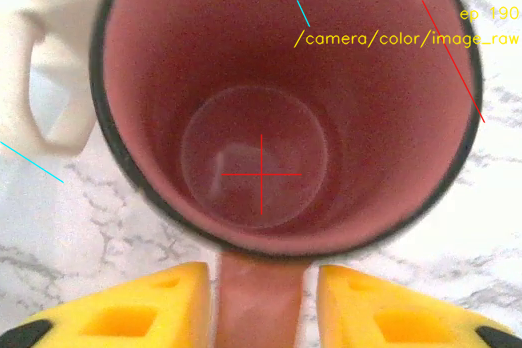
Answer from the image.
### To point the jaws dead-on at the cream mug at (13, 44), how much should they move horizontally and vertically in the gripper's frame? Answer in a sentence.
Shift 6.8 cm left and 4.9 cm up.

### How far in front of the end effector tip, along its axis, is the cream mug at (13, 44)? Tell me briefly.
About 3.6 cm, forward only.

